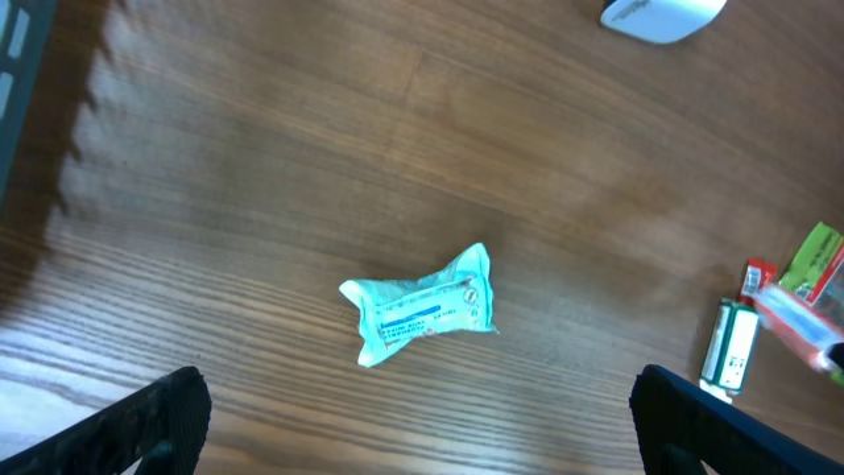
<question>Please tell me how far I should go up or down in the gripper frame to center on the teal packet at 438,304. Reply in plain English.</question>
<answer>Shift 12.2 cm down.</answer>
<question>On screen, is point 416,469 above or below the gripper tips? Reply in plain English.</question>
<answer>In the picture, point 416,469 is below the gripper tips.</answer>
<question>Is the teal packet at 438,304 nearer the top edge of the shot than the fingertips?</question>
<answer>Yes.</answer>
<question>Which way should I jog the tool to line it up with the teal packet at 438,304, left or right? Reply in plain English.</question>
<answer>For the teal packet at 438,304, it's right.</answer>
